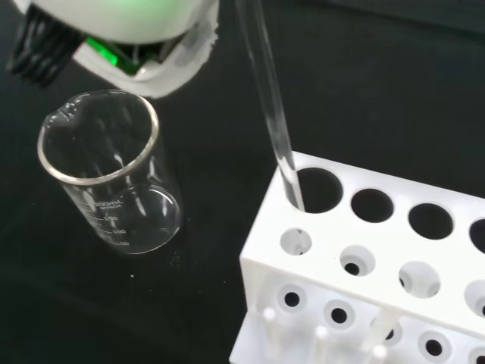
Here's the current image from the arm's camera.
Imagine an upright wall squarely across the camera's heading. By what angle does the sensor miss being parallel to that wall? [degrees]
56
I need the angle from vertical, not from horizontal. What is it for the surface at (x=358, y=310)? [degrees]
82
